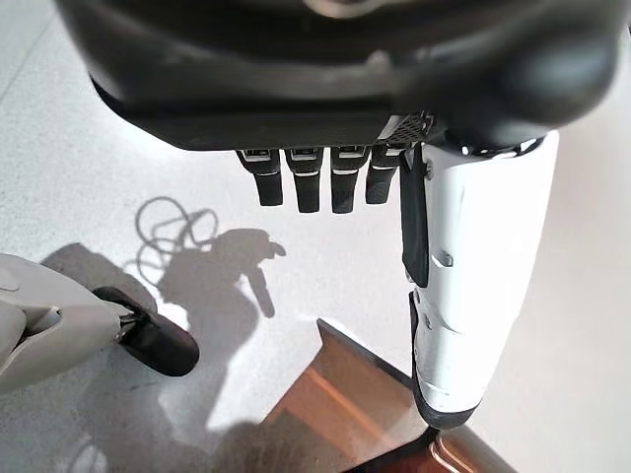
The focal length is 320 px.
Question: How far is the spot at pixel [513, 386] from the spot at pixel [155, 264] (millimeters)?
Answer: 789 mm

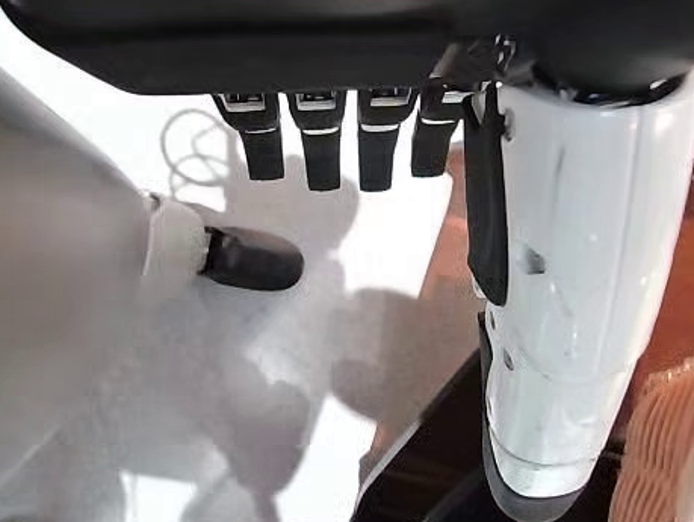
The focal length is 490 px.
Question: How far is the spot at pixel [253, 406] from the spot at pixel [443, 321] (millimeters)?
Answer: 239 mm

